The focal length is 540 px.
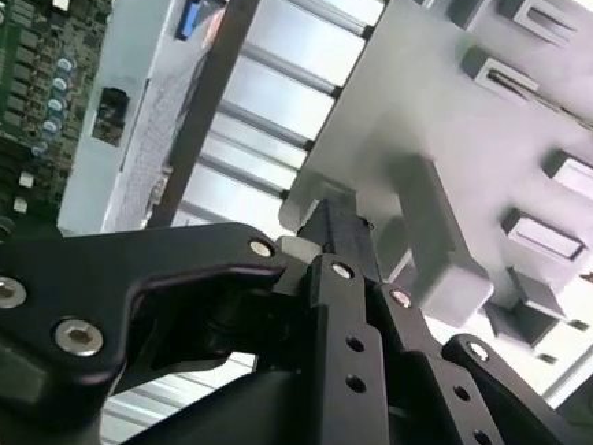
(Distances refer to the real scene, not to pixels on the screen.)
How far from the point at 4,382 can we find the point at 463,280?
0.204 meters

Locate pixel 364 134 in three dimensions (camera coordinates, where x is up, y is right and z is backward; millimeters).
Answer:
(56, 44, -355)

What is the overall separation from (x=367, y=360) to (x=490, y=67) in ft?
0.859

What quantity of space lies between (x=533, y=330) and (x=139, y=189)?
0.952 ft

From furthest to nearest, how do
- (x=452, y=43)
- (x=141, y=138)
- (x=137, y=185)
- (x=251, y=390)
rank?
1. (x=452, y=43)
2. (x=137, y=185)
3. (x=141, y=138)
4. (x=251, y=390)

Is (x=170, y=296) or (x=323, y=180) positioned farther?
(x=323, y=180)

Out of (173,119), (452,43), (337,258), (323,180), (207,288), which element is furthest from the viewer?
(323,180)

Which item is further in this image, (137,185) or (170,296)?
(137,185)

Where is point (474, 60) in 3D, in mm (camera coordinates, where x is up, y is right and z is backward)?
(94, 104, -321)

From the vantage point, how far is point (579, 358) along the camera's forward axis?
1.453 ft

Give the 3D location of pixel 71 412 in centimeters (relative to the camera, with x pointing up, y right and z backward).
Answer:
(-2.5, -2.9, -6.9)

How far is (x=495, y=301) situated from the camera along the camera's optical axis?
0.411 meters

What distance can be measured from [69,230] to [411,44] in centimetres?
22.4

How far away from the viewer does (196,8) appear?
192 mm

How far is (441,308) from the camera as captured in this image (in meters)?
0.246

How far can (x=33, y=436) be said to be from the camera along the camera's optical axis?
0.226 feet

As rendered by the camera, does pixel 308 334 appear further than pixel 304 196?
No

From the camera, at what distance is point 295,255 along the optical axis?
13.2cm

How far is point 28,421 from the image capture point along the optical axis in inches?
2.74

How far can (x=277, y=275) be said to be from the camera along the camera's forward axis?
114 millimetres

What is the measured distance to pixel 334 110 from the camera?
1.142ft

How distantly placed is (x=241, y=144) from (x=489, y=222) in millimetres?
179

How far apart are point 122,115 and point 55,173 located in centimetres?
20.4
